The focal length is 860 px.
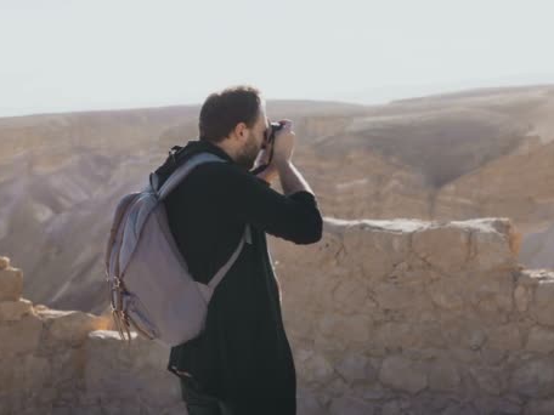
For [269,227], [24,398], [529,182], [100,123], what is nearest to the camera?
[269,227]

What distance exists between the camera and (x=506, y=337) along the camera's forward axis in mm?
4490

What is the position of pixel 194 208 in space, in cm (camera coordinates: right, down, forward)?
(-24, 0, 252)

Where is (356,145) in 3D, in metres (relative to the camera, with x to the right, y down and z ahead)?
(2.31, -1.82, 24.92)

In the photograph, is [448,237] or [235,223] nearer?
[235,223]

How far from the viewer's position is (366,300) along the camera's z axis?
4908mm

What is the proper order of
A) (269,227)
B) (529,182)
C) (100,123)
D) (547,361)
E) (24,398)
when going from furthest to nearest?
(100,123) → (529,182) → (24,398) → (547,361) → (269,227)

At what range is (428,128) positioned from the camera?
27.2 meters

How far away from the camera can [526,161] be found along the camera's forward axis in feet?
74.1

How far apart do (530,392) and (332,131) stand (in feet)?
77.1

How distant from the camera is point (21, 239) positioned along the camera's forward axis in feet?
94.5

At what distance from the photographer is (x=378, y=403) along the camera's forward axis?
482 cm

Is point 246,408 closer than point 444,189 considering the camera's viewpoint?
Yes

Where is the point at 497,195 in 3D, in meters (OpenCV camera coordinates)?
(5.73, -0.30, 22.15)

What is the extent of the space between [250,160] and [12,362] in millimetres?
3434

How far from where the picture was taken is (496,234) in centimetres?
459

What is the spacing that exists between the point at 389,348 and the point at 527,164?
18799mm

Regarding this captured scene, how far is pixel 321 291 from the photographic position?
5.03 metres

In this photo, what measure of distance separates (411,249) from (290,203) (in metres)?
2.43

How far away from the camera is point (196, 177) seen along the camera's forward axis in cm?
251

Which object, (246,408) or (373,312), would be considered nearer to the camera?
(246,408)

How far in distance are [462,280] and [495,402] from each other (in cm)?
66

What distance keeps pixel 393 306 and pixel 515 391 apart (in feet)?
2.65
